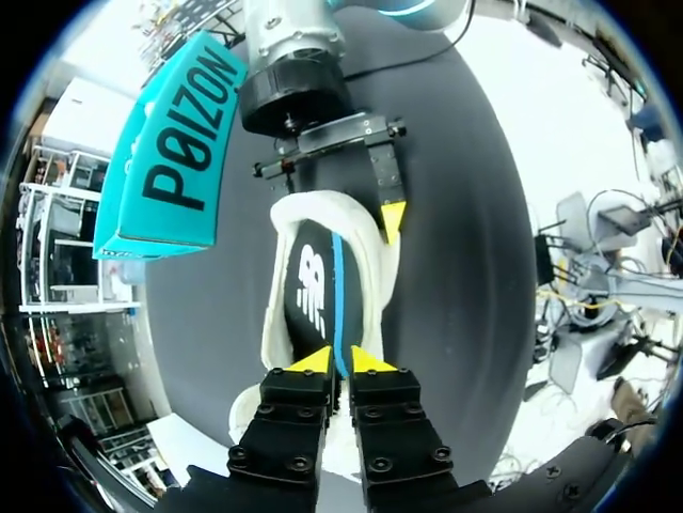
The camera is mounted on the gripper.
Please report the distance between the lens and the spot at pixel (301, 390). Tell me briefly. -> 0.075 metres from the camera.
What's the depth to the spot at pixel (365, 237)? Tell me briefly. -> 0.144 metres, roughly.
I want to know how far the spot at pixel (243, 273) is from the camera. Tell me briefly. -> Its depth is about 0.276 metres.
